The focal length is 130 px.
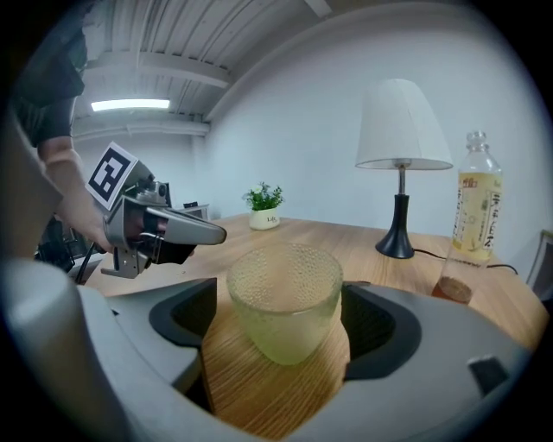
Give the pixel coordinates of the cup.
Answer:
[285, 311]

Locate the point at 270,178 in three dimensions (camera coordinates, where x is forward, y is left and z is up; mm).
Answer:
(1486, 61, 454)

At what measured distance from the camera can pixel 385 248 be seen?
24.4cm

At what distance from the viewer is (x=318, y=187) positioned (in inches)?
44.46

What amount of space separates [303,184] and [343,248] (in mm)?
1018

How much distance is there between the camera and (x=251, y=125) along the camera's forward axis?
1519 millimetres

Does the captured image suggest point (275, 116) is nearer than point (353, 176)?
No

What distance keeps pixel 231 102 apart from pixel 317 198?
218.6 centimetres

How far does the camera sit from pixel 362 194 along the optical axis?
88.9 cm

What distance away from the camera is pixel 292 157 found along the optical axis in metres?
1.235

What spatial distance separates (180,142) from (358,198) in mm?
3885

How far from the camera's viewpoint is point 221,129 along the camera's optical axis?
6.722 feet

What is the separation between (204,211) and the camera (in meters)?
2.935

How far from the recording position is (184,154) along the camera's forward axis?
272.5cm

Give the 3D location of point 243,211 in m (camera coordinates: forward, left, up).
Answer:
(2.014, 0.515, 0.096)

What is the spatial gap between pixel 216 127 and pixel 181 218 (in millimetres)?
2928

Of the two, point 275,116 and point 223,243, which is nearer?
point 223,243
